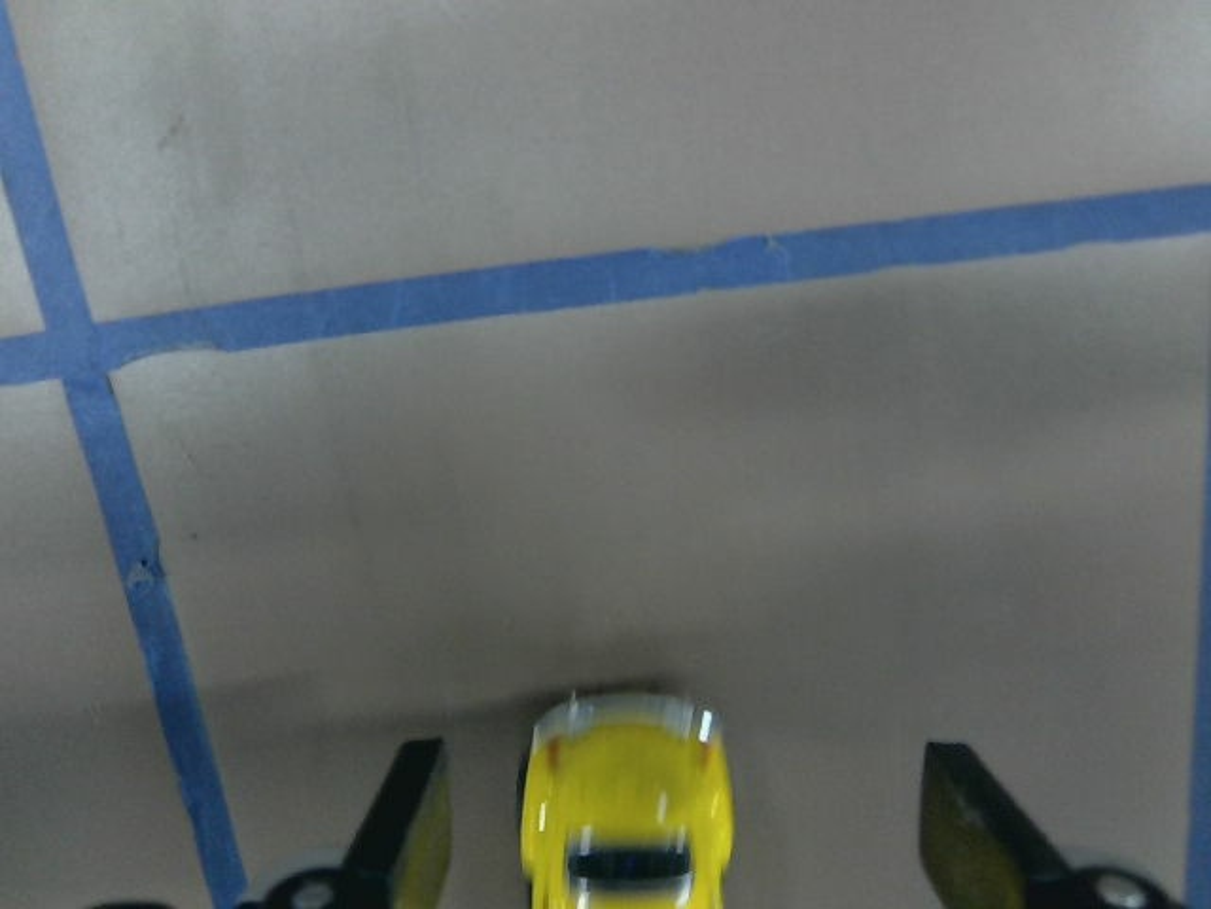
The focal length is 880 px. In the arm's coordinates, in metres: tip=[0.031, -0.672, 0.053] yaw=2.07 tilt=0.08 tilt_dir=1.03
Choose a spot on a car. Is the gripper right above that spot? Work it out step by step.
Car: pixel (629, 811)
Going straight down, the gripper lands at: (654, 655)
Error right in the image ≈ -0.009 m
Error up in the image ≈ -0.017 m
Image right, in the arm's axes = (cos(yaw), sin(yaw)) = (cos(2.07), sin(2.07)) = (-0.479, 0.878)
Image up, in the arm's axes = (-sin(yaw), cos(yaw)) = (-0.878, -0.479)
Move = error right * image right + error up * image up = -0.009 * (-0.479, 0.878) + (-0.017) * (-0.878, -0.479) = (0.019, 0.000) m
New position = tip + move = (0.031, -0.672) + (0.019, 0.000) = (0.050, -0.672) m
Length of the move = sqrt(0.019^2 + 0.000^2) = 0.019 m
Lined up (within 0.02 m)? 0.019 < 0.02, so yes
